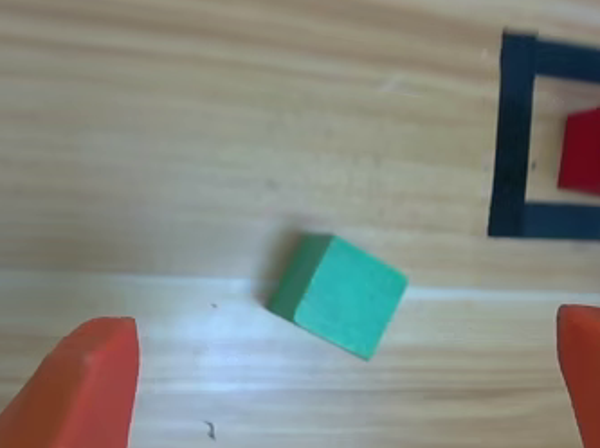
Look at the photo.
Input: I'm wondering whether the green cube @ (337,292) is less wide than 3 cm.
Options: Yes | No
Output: No
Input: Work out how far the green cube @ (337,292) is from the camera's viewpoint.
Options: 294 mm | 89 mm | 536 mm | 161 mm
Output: 294 mm
